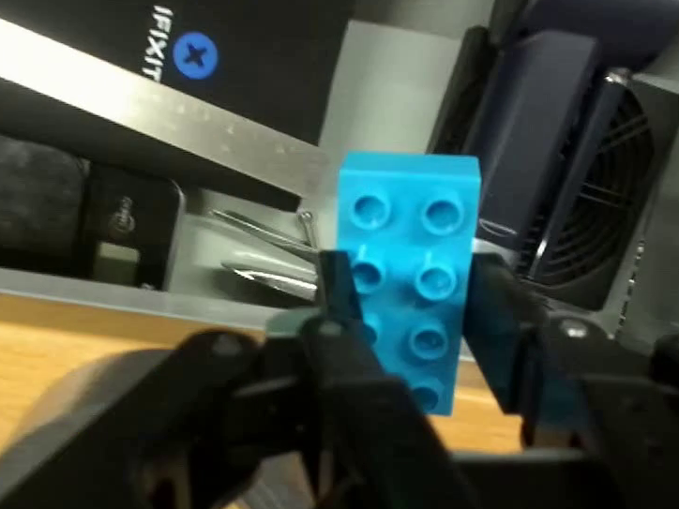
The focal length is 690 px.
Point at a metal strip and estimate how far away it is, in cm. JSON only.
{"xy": [244, 143], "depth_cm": 34.9}
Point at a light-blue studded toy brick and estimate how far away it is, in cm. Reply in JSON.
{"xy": [406, 193], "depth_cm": 15.9}
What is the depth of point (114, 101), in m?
0.34
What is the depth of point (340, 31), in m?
0.35
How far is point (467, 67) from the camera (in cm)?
37.5
